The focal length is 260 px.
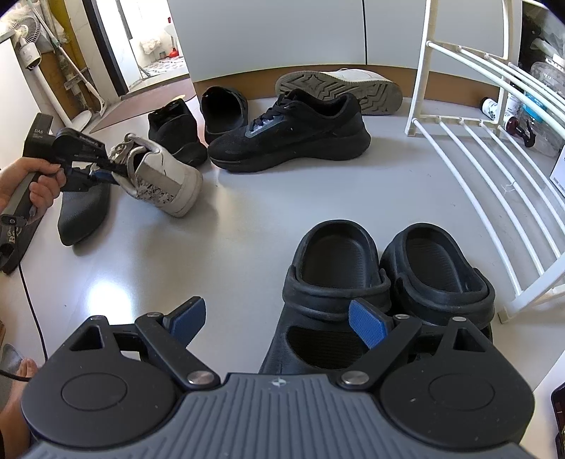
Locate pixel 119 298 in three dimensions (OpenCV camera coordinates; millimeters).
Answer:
(-239, 86, 329)

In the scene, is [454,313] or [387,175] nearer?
[454,313]

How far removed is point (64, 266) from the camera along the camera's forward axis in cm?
39.3

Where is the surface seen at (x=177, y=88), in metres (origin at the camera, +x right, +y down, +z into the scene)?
(-0.441, -0.646, 0.921)

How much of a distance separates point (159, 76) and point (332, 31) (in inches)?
45.14

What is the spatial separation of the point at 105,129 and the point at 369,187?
1.05 metres

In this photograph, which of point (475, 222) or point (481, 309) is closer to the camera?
point (481, 309)

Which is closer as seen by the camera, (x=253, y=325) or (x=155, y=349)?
(x=155, y=349)

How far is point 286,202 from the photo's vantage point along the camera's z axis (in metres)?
0.39

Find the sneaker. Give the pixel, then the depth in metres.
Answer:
(159, 177), 0.333 metres

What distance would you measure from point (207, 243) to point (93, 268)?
22.9 cm

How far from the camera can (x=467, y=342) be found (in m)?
0.07

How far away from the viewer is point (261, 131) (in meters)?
0.40

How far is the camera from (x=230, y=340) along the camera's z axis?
273 millimetres

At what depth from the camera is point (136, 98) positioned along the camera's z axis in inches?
40.13

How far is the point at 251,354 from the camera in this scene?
0.856 feet

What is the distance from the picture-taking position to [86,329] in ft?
0.22

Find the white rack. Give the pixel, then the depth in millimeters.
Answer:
(494,158), 341 millimeters

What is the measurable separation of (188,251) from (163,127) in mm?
245
